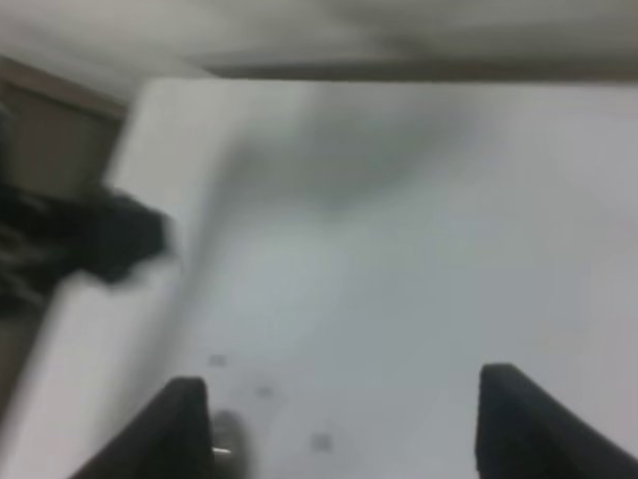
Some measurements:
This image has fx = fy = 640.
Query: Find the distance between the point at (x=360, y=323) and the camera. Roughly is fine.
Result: ~35 cm
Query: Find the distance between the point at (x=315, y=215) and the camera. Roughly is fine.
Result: ~41 cm
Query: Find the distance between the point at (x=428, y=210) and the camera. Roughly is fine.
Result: ~34 cm
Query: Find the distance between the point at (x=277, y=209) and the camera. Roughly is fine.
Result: ~45 cm
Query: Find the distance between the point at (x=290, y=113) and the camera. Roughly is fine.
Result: ~47 cm
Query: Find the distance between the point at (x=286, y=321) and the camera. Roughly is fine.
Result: ~41 cm
